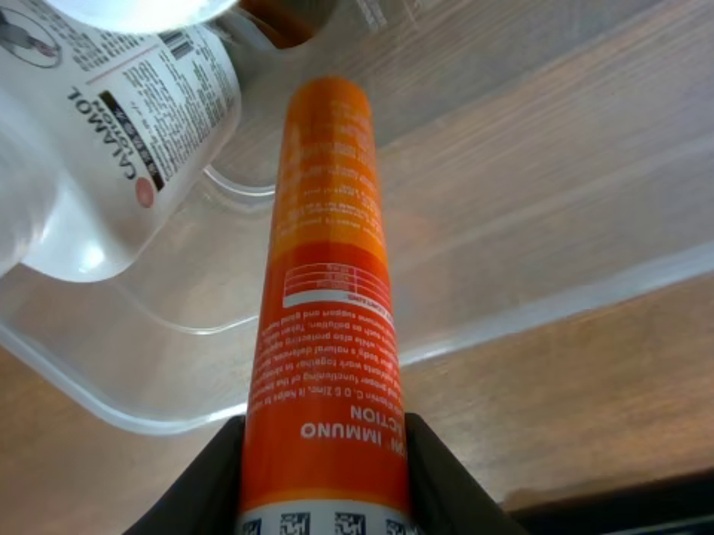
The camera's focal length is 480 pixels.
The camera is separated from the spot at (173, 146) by 0.11 m.
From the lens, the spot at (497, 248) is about 0.20 m away.
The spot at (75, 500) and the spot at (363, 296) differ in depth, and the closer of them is the spot at (363, 296).
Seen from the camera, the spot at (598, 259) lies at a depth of 0.20 m.
